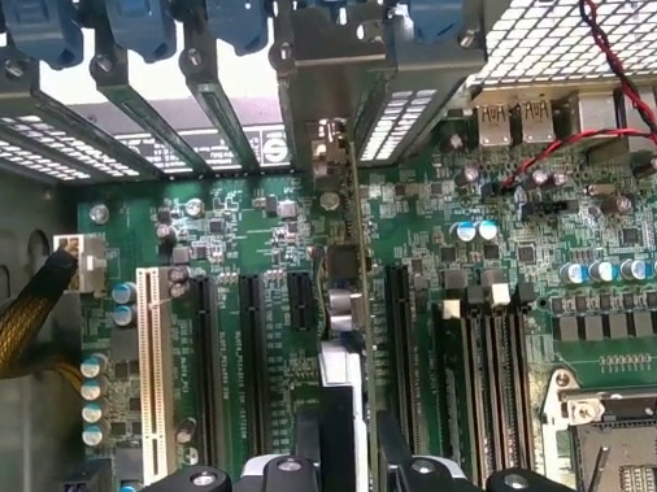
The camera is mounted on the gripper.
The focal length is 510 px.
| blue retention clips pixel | [136, 7] |
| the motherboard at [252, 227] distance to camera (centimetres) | 22.0 |
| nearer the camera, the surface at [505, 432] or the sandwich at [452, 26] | not visible |
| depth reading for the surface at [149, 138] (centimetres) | 16.5 |
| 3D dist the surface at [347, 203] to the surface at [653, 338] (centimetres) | 14.3 |
